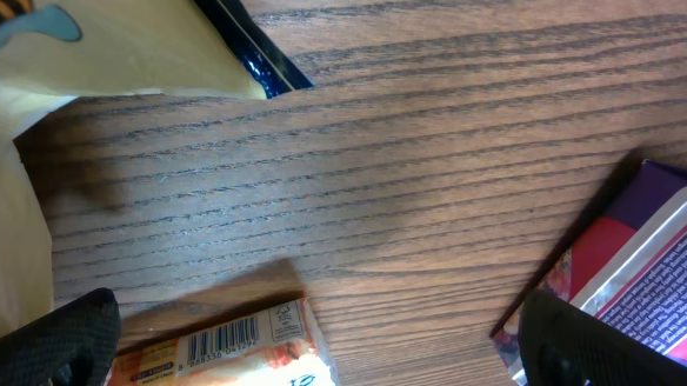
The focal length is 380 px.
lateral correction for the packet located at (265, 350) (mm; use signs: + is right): -15
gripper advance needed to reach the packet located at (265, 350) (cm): 1.7
